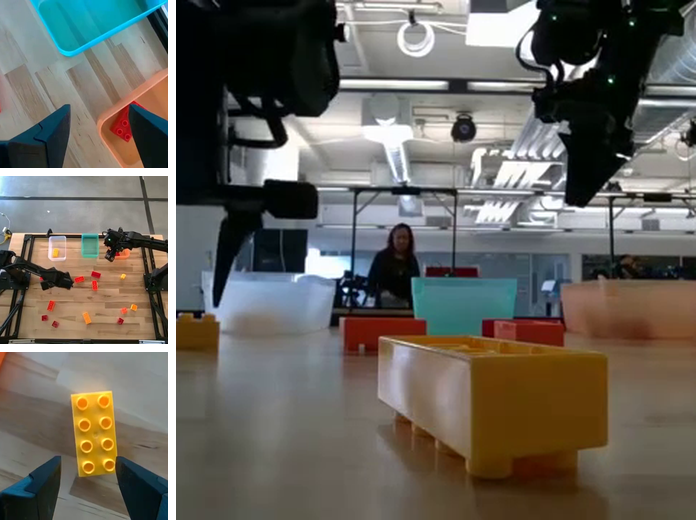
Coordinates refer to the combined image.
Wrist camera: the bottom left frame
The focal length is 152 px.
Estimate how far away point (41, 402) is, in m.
0.134
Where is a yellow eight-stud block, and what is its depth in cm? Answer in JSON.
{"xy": [94, 433], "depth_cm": 11.5}
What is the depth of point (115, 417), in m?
0.137
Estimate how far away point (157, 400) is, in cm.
13.7
